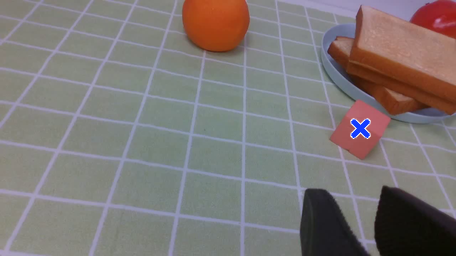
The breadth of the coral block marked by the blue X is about 3.6 cm.
